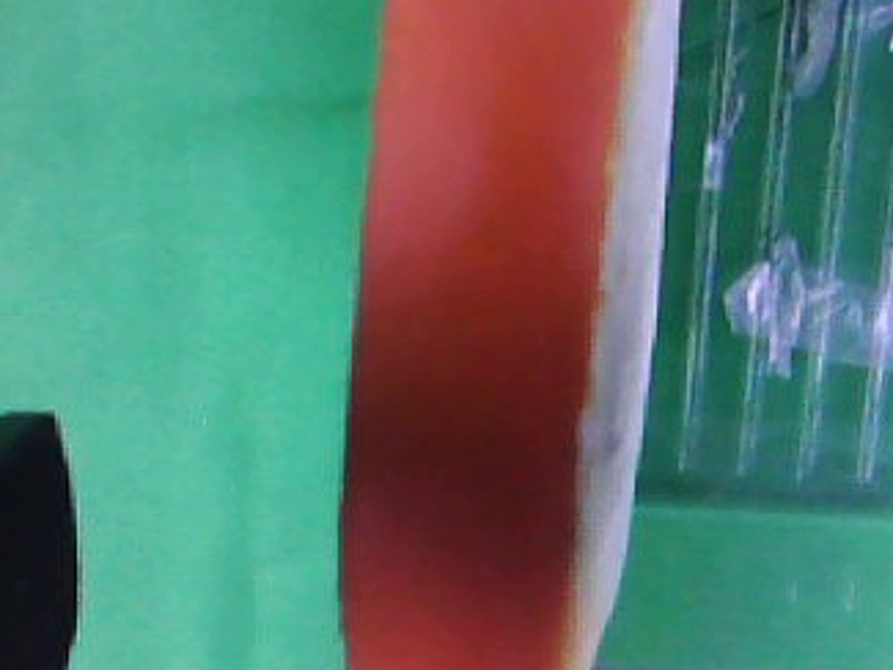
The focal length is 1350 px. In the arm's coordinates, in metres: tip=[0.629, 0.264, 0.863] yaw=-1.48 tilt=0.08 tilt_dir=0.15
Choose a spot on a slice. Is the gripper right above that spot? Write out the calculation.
Slice: at (509, 237)
Where the gripper would land: (488, 501)
Gap right in the image ≈ 0.002 m
Gap up in the image ≈ 0.028 m
Image right, in the arm's axes = (cos(yaw), sin(yaw)) = (cos(-1.48), sin(-1.48)) = (0.091, -0.996)
Image up, in the arm's axes = (-sin(yaw), cos(yaw)) = (0.996, 0.091)
Move = gap right × image right + gap up × image up = 0.002 × (0.091, -0.996) + 0.028 × (0.996, 0.091) = (0.028, 0.001) m
Goal = tip + move = (0.629, 0.264) + (0.028, 0.001) = (0.657, 0.265) m
Length of the move = √(0.028² + 0.001²) = 0.028 m
Lined up (within 0.02 m)? 0.028 ≥ 0.02, so no
